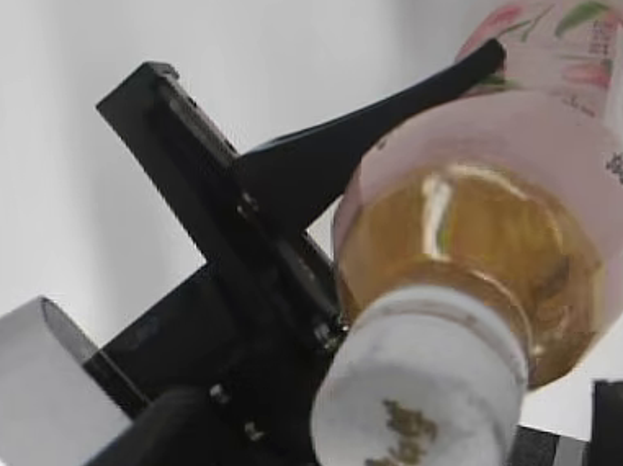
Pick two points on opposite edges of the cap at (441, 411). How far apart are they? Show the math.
True span ≈ 3.0 cm
Opposite edges: (330, 370), (514, 439)
Span in the image = sqrt((514 - 330)^2 + (439 - 370)^2) = 197 px
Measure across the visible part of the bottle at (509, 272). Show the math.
True span ≈ 6.1 cm
Opposite edges: (359, 166), (598, 336)
Span in the image = sqrt((598 - 359)^2 + (336 - 166)^2) = 293 px
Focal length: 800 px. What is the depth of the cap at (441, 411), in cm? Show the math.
Distance from the camera = focal length * true span / span in the image = 800 * 3.0 / 197 = 12.2 cm
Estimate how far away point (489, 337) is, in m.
0.125
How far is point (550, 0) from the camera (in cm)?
27.7
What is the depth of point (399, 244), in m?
0.153
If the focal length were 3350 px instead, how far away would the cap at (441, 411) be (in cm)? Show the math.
Distance from the camera = focal length * true span / span in the image = 3350 * 3.0 / 197 = 51.0 cm
